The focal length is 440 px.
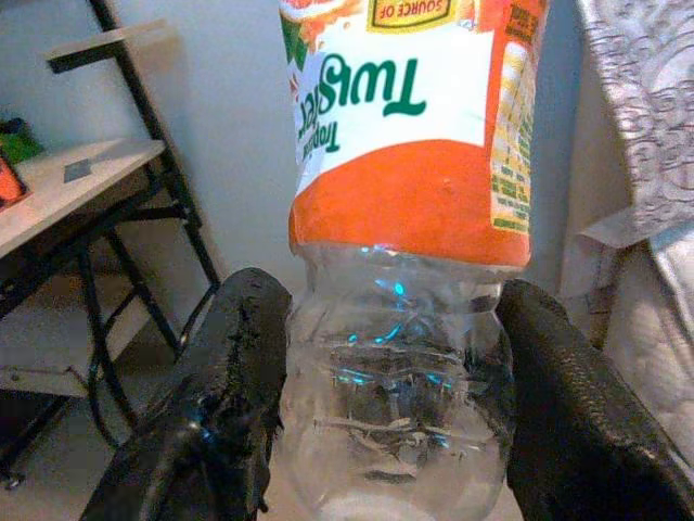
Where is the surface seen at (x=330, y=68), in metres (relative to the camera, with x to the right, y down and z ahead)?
(-0.003, -0.033, 0.077)

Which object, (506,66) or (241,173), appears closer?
(506,66)

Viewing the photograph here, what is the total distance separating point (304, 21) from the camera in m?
0.081

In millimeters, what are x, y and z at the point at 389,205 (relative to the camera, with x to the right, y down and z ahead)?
(7, -8, 68)

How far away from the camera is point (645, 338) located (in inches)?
19.70

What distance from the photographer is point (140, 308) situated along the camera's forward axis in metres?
1.007

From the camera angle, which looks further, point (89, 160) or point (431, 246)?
point (89, 160)

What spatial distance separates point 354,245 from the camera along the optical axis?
0.230ft

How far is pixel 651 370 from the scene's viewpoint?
488mm

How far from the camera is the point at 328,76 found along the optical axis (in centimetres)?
7.7

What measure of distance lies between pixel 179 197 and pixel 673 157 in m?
0.772

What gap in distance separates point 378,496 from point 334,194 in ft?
0.184

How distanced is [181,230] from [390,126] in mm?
966

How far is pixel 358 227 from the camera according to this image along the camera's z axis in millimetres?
70

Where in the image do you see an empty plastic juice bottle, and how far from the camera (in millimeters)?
(407, 217), 68 millimeters

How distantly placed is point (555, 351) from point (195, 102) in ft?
2.891

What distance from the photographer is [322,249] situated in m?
0.075
